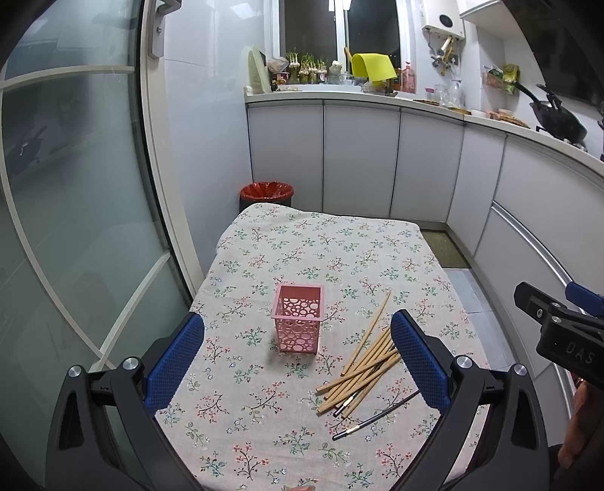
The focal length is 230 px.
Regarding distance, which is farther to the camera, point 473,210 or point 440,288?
point 473,210

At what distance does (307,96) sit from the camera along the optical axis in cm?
97.6

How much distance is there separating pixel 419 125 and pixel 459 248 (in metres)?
0.73

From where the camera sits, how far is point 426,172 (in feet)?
3.66

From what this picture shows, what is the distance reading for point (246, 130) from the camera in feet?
3.56

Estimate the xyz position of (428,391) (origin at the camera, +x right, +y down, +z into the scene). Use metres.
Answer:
(0.050, 0.054, 0.067)

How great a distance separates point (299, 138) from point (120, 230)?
3.389 ft

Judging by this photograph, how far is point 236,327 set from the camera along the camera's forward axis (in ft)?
1.41

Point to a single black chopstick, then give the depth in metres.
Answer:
[376, 416], 0.266 metres

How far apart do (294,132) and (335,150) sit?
234 millimetres

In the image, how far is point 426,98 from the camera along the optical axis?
4.150 feet

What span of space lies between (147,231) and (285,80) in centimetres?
158.4

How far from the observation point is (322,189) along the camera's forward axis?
4.135 ft

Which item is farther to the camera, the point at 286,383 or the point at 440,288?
the point at 440,288

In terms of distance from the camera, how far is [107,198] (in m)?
0.25

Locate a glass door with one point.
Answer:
(76, 189)

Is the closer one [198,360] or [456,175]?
[198,360]

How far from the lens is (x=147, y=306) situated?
0.34 metres

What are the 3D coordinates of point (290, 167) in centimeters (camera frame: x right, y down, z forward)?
(-4.1, -44.5, 121.2)

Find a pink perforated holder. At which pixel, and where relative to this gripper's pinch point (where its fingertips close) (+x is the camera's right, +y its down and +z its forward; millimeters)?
[299, 317], offset (2, 64, 200)
